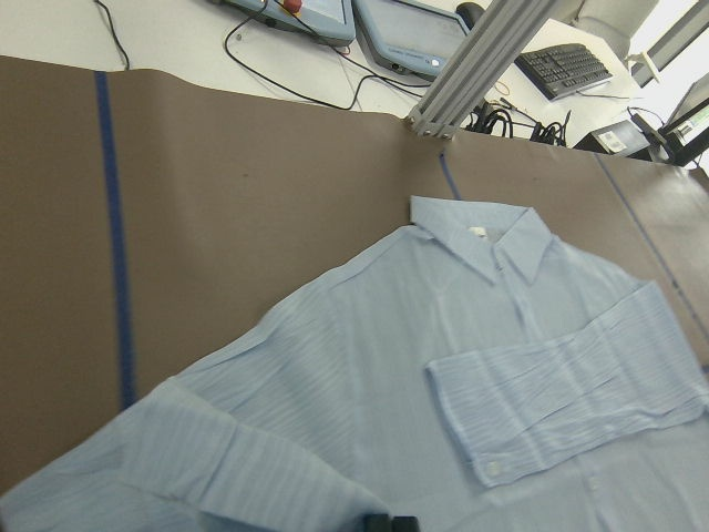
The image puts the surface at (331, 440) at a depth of 0.392 metres.
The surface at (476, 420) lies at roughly 0.467 metres from the camera.
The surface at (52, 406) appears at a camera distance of 0.318 metres.
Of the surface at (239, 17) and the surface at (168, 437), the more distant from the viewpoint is the surface at (239, 17).
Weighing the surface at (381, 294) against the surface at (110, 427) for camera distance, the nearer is the surface at (110, 427).
